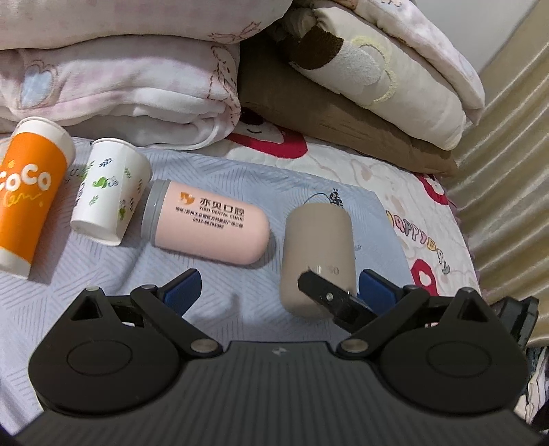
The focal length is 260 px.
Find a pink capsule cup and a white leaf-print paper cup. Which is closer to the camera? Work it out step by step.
Pink capsule cup: at (209, 225), depth ~ 21.1 cm
White leaf-print paper cup: at (110, 192), depth ~ 18.2 cm
Depths: 18.2 < 21.1
Closer to the camera: white leaf-print paper cup
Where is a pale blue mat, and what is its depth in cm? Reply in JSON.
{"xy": [213, 178], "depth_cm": 30.6}
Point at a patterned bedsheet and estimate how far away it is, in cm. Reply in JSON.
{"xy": [422, 213], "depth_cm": 56.0}
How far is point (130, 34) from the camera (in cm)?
19.8
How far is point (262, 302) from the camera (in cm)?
25.3
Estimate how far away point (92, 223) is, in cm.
16.7
